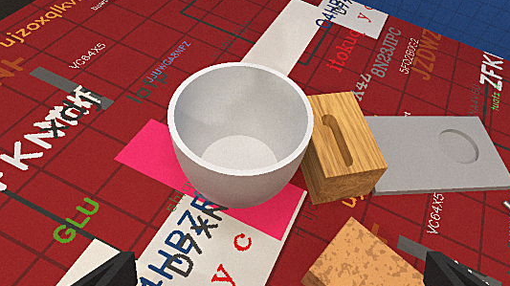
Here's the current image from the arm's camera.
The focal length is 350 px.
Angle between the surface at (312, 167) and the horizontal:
90 degrees
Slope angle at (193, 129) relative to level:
79 degrees
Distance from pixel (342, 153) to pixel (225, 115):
11.2cm
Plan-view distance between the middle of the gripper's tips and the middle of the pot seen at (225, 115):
13.1cm
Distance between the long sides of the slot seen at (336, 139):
1.4cm
